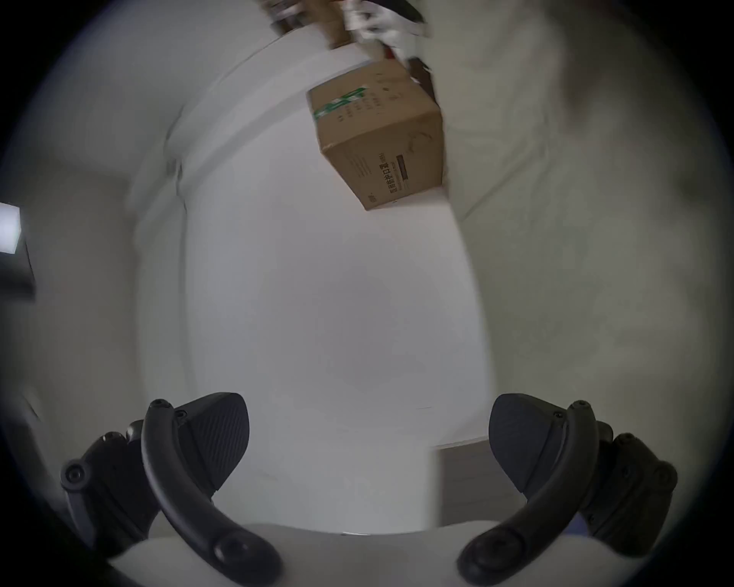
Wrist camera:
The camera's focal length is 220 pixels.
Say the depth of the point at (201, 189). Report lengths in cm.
~175.8 cm
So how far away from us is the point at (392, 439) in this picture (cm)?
~113.8 cm
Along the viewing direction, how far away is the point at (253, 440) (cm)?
~138.7 cm
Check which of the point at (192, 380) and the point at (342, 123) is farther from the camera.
The point at (192, 380)
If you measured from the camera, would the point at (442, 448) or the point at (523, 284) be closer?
The point at (523, 284)
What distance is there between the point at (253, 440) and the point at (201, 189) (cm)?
~256.7 cm
